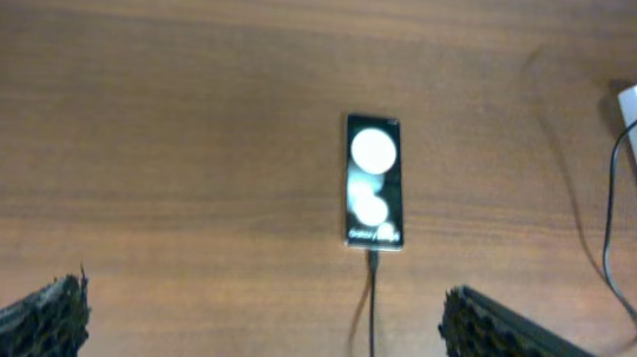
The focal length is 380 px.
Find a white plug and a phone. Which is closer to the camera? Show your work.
White plug: at (632, 114), depth ≈ 54.1 cm
Phone: at (373, 132), depth ≈ 48.1 cm
Compare the depths: 48.1 < 54.1
Closer to the camera: phone
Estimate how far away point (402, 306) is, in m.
0.429
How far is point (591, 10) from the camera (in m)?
0.610
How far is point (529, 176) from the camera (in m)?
0.501
